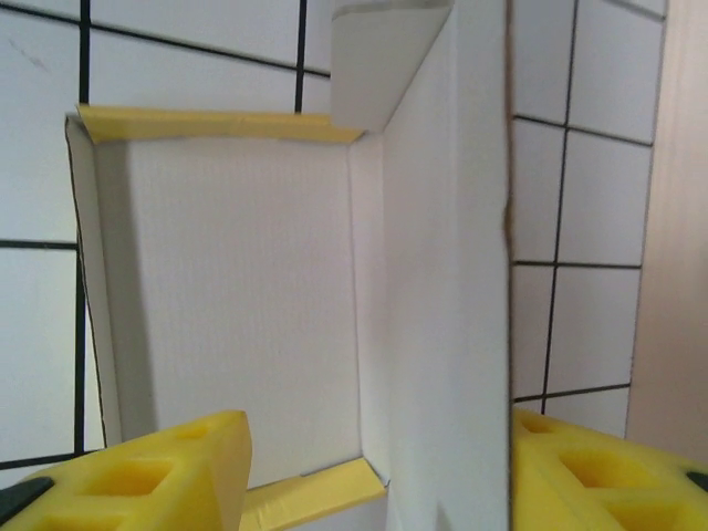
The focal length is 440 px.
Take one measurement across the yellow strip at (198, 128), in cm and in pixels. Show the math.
Actual span ≈ 13.0 cm
Edges: (85, 124), (360, 135)
Apparent span = √((360 − 85)² + (135 − 124)²) = 275 px
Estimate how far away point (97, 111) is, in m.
0.17
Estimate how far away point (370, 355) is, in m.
0.27
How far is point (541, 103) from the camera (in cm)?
30.5
